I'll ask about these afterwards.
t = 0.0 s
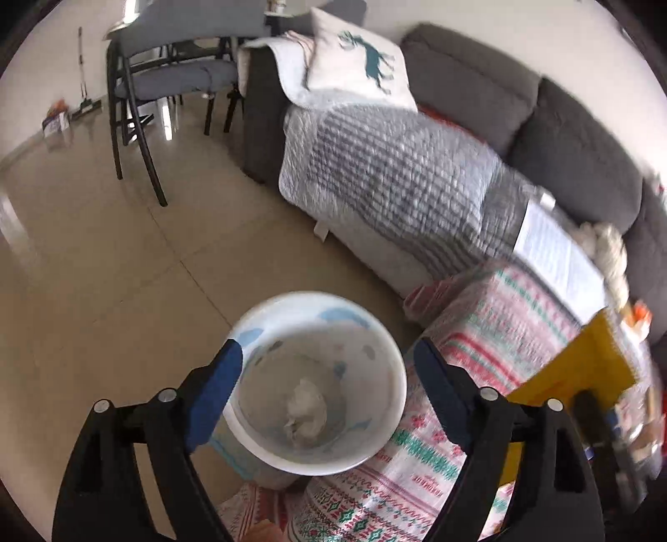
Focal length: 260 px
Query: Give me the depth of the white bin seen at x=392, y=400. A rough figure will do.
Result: Around 24 centimetres.
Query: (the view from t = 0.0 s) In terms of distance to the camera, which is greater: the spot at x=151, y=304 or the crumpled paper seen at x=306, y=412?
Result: The spot at x=151, y=304 is the farther one.
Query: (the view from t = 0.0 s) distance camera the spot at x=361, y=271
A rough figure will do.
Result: I'd say 71 centimetres.
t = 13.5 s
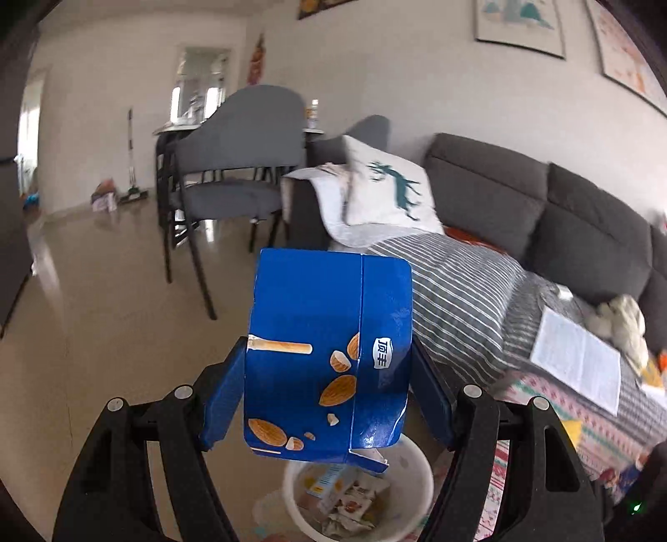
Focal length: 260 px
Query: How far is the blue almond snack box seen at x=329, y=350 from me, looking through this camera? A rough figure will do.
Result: Roughly 11 centimetres from the viewpoint.
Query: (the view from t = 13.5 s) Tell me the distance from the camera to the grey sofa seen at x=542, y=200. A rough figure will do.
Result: I'd estimate 70 centimetres.
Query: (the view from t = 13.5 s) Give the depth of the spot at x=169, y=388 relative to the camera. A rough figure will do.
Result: Somewhere near 61 centimetres.
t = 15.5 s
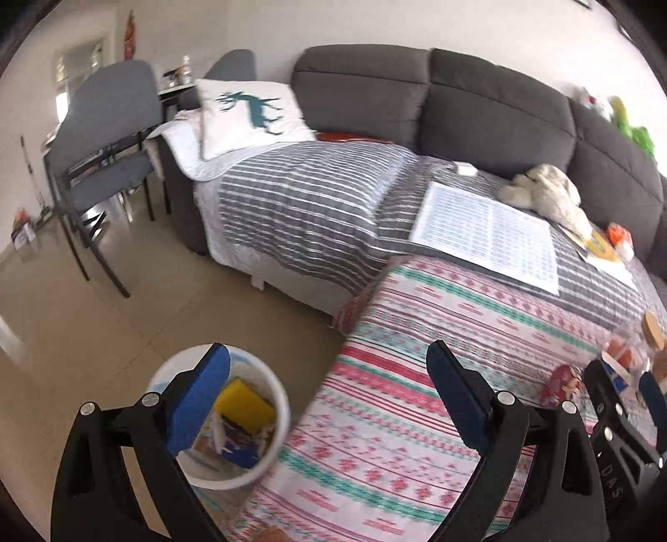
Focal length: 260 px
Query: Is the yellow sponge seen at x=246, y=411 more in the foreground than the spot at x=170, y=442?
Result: No
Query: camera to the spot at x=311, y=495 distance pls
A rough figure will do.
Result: Its depth is about 18 centimetres.
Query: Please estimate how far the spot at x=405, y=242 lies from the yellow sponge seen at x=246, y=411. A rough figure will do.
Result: Approximately 38 centimetres.
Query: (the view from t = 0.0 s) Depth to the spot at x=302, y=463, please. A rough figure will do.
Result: The camera is 18 centimetres from the spot at x=302, y=463.
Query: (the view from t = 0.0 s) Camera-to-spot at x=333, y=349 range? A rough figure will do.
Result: Estimated at 35 centimetres.
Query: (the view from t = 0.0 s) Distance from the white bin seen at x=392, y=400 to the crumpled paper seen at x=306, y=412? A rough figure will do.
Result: Best guess: 14 centimetres.
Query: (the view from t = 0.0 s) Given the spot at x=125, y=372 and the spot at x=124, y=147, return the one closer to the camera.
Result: The nearer one is the spot at x=125, y=372.
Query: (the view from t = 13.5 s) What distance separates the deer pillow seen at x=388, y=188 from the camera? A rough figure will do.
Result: The camera is 78 centimetres from the deer pillow seen at x=388, y=188.
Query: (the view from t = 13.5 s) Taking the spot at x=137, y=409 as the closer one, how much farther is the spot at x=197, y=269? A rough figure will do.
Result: About 76 centimetres further away.
